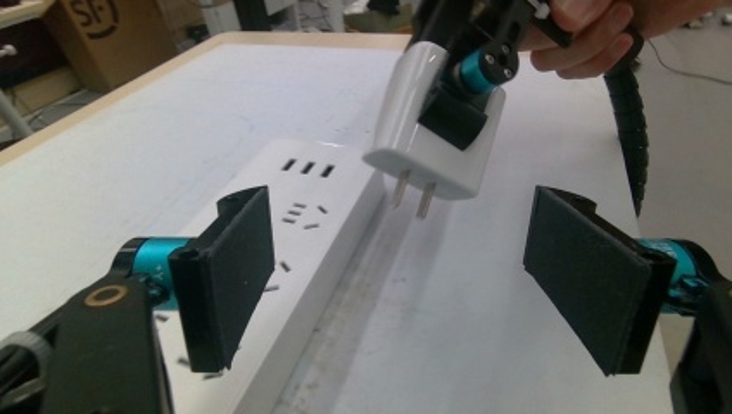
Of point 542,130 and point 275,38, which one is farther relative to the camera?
point 275,38

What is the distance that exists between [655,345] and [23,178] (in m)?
0.458

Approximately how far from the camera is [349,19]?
2159 millimetres

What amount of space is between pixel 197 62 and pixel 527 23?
0.480m

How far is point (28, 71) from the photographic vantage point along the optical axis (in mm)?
2022

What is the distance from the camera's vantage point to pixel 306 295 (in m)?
0.172

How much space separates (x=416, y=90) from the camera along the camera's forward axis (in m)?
0.142

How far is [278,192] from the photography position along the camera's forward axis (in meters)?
0.225

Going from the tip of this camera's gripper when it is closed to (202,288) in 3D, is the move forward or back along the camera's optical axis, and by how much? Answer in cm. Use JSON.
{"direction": "back", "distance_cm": 4.4}

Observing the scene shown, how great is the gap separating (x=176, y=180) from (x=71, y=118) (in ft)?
0.749

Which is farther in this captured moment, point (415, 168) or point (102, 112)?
point (102, 112)

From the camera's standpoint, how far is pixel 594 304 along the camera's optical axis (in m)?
0.079

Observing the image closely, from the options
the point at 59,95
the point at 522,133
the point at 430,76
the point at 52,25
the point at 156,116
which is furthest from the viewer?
the point at 59,95

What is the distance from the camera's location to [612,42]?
7.99 inches

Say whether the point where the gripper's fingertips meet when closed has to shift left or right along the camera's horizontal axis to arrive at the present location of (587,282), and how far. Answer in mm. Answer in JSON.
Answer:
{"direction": "right", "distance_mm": 39}

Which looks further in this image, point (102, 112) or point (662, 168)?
point (662, 168)

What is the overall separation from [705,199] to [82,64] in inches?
113.65

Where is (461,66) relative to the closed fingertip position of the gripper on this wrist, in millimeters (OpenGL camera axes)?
(25, 59, -23)

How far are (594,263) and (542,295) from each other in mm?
123

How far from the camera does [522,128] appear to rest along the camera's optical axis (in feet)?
1.014

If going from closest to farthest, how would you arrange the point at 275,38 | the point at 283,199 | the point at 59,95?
the point at 283,199 → the point at 275,38 → the point at 59,95

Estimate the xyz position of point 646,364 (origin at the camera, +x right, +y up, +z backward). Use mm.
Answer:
(121, -68, -160)

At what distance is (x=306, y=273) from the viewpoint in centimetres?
17.7

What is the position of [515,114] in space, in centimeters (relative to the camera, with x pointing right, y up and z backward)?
(13.0, 8.1, -32.6)

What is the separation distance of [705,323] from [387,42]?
0.503 meters

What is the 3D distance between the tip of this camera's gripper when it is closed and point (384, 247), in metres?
0.112

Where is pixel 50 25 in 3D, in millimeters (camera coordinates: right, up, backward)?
(-1693, 979, -1999)
